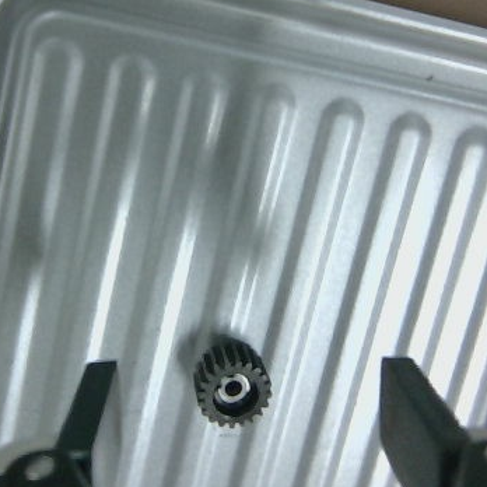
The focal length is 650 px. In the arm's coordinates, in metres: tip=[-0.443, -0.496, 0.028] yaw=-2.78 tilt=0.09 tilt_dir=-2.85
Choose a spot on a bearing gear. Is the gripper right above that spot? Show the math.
Bearing gear: pixel (233, 386)
Going straight down, the gripper lands at: (234, 351)
Offset right in the image ≈ 0.000 m
Offset up in the image ≈ -0.011 m
Image right, in the arm's axes = (cos(yaw), sin(yaw)) = (cos(-2.78), sin(-2.78)) = (-0.935, -0.354)
Image up, in the arm's axes = (-sin(yaw), cos(yaw)) = (0.354, -0.935)
Move = offset right · image right + offset up · image up = 0.000 · (-0.935, -0.354) + (-0.011) · (0.354, -0.935) = (-0.004, 0.010) m
Goal = tip + move = (-0.443, -0.496) + (-0.004, 0.010) = (-0.447, -0.486) m
Length of the move = √((-0.004)² + 0.010²) = 0.011 m
Lined up (within 0.02 m)? 0.011 < 0.02, so yes
